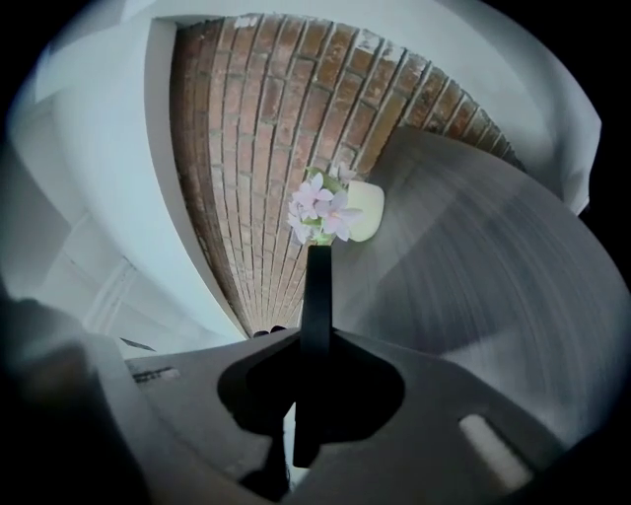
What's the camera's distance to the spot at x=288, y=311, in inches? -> About 52.2in.
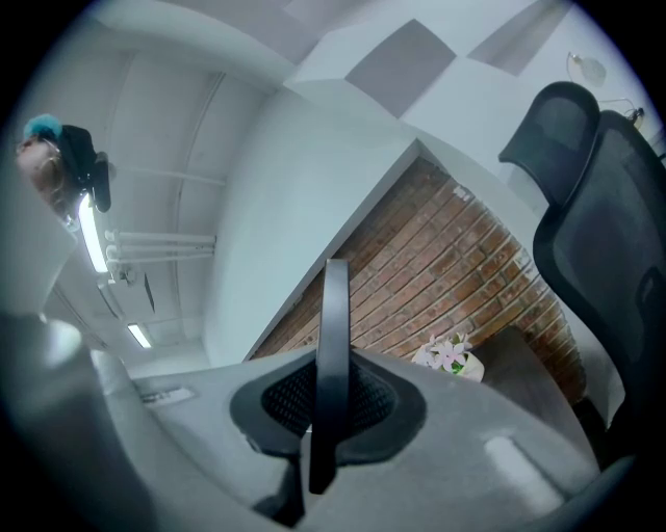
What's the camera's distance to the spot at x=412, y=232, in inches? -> About 22.2in.
